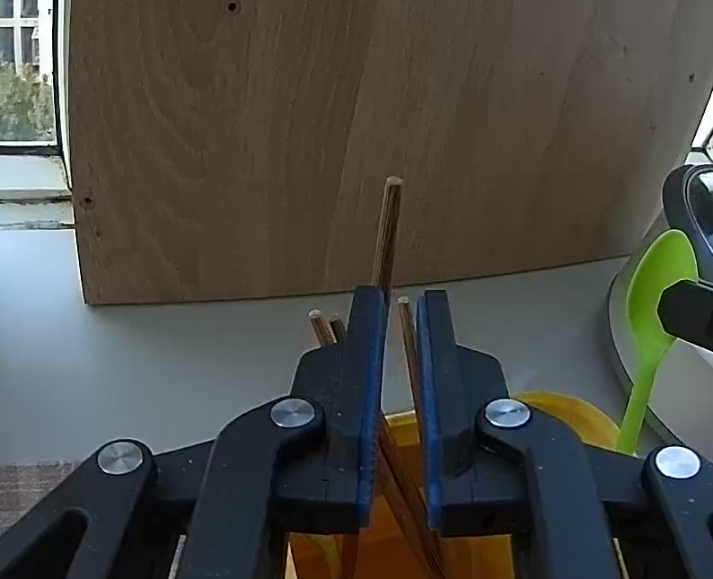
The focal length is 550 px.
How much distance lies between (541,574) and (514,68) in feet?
1.157

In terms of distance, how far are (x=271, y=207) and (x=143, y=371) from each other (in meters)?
0.136

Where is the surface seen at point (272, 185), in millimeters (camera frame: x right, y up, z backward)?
(-53, 64, -342)

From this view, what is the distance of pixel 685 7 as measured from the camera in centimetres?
35.9

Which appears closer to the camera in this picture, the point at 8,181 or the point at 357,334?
the point at 357,334

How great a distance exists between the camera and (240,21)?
266mm

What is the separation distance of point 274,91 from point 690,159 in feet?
2.400

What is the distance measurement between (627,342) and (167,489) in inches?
15.26

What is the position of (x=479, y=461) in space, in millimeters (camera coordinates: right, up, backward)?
(18, -26, -79)

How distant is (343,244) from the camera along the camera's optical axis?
0.394 metres

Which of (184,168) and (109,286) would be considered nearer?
(184,168)

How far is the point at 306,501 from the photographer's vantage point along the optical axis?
7.5 centimetres

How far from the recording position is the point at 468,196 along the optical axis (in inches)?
15.99

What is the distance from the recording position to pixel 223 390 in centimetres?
34.3

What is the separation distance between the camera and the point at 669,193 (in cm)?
36.3

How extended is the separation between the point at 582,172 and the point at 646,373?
0.312 m

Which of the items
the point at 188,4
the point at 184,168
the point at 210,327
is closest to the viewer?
the point at 188,4

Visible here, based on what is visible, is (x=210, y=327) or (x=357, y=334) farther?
(x=210, y=327)

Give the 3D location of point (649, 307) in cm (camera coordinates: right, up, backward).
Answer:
(9.7, -1.0, -16.7)

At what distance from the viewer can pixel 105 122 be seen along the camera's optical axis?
277 millimetres

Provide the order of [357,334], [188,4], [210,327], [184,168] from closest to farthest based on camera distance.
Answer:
[357,334], [188,4], [184,168], [210,327]

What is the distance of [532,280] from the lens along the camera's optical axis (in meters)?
0.491

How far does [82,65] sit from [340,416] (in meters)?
0.257
